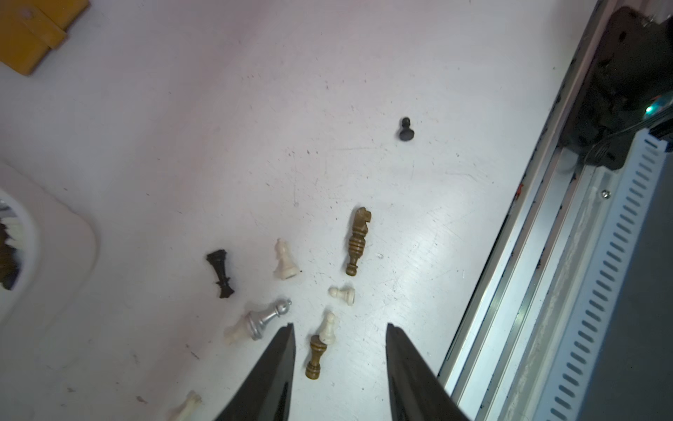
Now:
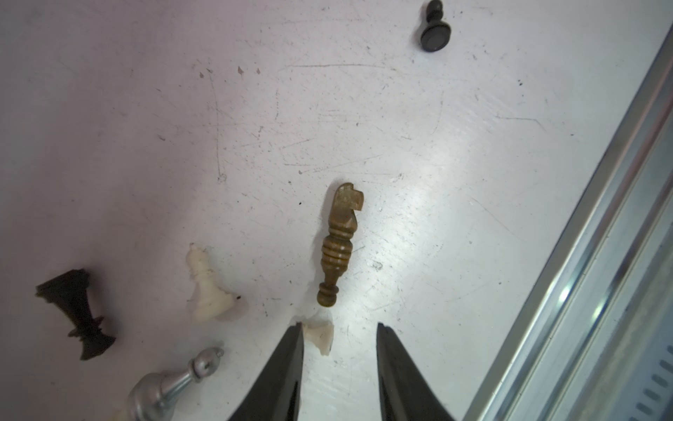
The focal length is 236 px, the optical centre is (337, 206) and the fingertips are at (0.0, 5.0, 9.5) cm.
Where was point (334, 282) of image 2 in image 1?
[355, 262]
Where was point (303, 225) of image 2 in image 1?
[337, 231]
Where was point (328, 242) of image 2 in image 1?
[352, 237]
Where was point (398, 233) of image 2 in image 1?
[392, 237]
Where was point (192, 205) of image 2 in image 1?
[280, 218]
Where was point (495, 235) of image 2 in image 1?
[451, 240]
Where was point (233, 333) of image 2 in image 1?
[296, 293]
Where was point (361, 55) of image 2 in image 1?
[369, 143]
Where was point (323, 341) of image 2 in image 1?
[348, 296]
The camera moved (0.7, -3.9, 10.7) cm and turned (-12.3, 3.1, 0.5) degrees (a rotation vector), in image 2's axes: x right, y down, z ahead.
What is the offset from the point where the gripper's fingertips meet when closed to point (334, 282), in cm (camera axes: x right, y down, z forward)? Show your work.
Match in image 1: (355, 262)
Lens distortion: small
Corrected for the turn = (355, 262) rotated by (12.3, -3.1, -0.5) degrees = (342, 210)
Shift in y = 210 - 282 = -72 px
Pixels from centre = 210 - 206 = 4 px
Depth = (focal length · move down - pixels from centre · move ahead) / shift = (236 · (-3.9) - 4 · 10.7) / (-72) = (-920.4 - 42.8) / (-72) = -963.2 / (-72) = 13.4 cm
Right of the camera ≈ -0.2 cm
Down from the camera ≈ 4.1 cm
Offset = (right, down, depth) - fingertips = (-0.2, 4.1, 13.4) - (0.0, 5.0, 9.5) = (-0.2, -0.9, 3.9) cm
Is that point where the fingertips would close? no
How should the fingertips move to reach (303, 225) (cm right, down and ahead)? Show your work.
Match in image 1: (337, 231)
Lens distortion: small
Corrected for the turn = (337, 231) rotated by (12.3, -3.1, -0.5) degrees = (324, 180)
Shift in y = 180 - 225 = -45 px
Pixels from centre = 180 - 206 = -26 px
Depth = (focal length · move down - pixels from centre · move ahead) / shift = (236 · (-3.9) - (-26) · 10.7) / (-45) = (-920.4 - (-278.2)) / (-45) = -642.2 / (-45) = 14.3 cm
Right of the camera = (x - centre x) · depth / focal length = (303 - 337) · 14.3 / 236 = -2.1 cm
Down from the camera = (y - centre y) · depth / focal length = (225 - 206) · 14.3 / 236 = 1.2 cm
Offset = (right, down, depth) - fingertips = (-2.1, 1.2, 14.3) - (0.0, 5.0, 9.5) = (-2.1, -3.8, 4.8) cm
Is that point where the fingertips would close? no
